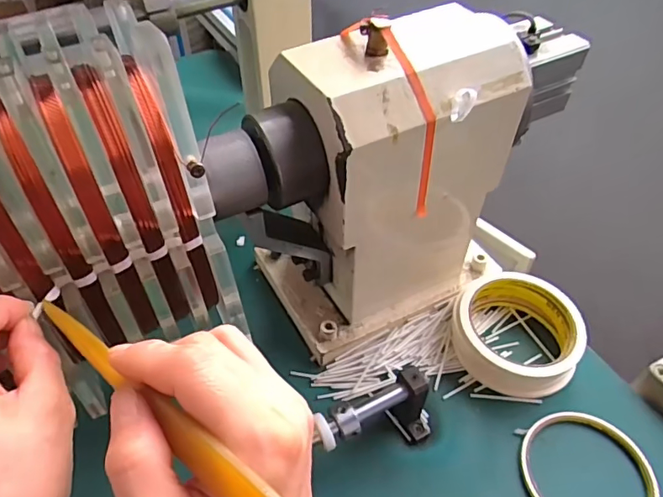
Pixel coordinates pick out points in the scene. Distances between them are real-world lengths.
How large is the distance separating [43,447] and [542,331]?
366mm

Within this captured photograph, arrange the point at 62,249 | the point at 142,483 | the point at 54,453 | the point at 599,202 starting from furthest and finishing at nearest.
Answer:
the point at 599,202 > the point at 62,249 > the point at 54,453 > the point at 142,483

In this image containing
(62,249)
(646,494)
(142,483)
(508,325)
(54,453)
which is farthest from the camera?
(508,325)

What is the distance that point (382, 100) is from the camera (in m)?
0.281

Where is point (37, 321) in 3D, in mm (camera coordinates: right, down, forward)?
(-137, 34, 225)

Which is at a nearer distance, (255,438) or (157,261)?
(255,438)

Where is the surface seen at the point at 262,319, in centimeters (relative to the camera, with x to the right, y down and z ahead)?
(-5.9, 6.1, 42.4)

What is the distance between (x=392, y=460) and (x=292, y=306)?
0.143 metres

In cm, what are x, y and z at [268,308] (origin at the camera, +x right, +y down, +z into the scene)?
(-5.6, 5.3, 43.6)

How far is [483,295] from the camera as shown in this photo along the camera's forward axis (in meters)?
0.429

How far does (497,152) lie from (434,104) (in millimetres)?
78

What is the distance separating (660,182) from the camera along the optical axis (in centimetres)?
106.8

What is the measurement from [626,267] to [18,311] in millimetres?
1262

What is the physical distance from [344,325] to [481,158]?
0.162m

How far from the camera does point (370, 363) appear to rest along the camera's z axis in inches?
15.41

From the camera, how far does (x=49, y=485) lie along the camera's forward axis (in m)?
0.178

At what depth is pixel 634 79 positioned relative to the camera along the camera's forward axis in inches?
44.73

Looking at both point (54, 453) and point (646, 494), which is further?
point (646, 494)

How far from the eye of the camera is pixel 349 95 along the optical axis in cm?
27.4

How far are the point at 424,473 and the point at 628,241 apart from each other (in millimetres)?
1033

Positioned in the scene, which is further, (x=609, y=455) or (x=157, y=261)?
(x=609, y=455)

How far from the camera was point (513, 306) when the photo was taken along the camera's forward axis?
435 millimetres

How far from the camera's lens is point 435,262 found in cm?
41.2
